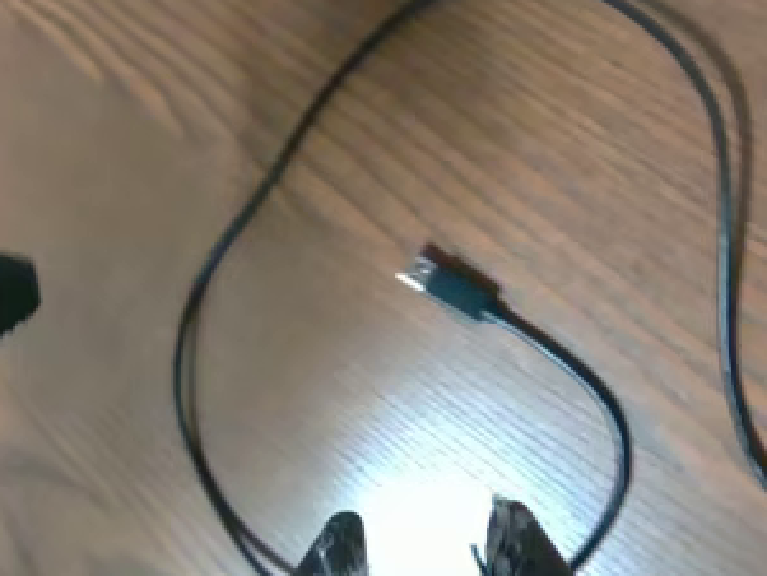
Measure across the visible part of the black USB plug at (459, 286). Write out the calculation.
Physical size ≈ 4.2 cm
Edge pixels: (414, 262), (499, 308)
Apparent size = sqrt((499 - 414)^2 + (308 - 262)^2) = 97 px
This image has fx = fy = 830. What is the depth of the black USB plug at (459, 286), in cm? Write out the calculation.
Depth = focal length * physical size / apparent size = 830 * 4.2 / 97 = 35.9 cm
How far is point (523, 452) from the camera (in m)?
0.338
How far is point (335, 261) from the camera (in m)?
0.374
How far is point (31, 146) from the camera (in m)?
0.449
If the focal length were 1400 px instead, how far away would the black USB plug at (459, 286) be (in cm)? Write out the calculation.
Depth = focal length * physical size / apparent size = 1400 * 4.2 / 97 = 60.6 cm
